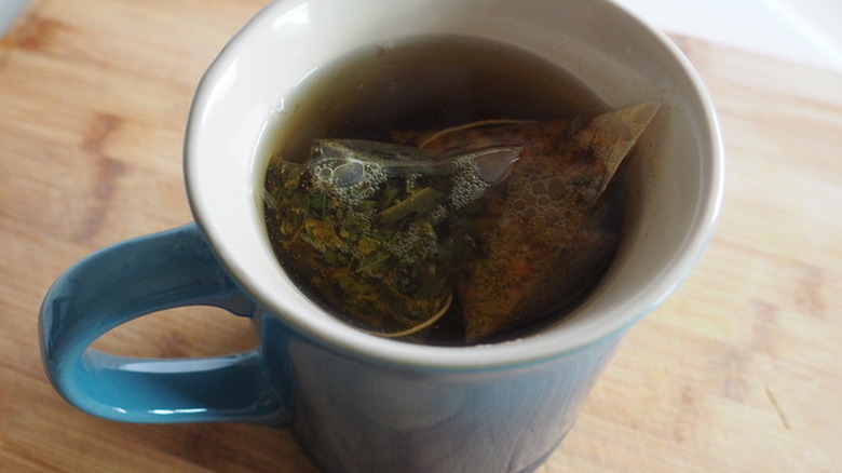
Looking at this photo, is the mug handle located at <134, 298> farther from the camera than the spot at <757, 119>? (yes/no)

no

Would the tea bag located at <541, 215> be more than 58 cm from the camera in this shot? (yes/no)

no

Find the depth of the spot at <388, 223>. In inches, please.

Looks like 9.8 in.

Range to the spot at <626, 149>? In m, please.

0.256 m from the camera.

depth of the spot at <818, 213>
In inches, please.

It's 12.5 in away.

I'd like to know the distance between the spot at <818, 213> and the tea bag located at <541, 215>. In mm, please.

I'd say 94 mm.

